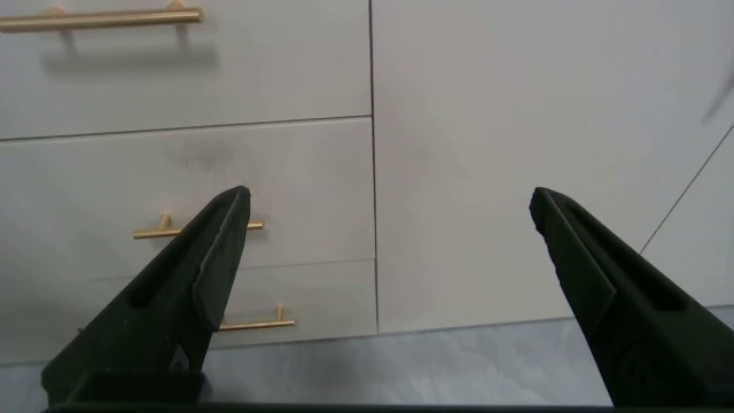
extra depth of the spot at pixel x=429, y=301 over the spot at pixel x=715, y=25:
295 mm
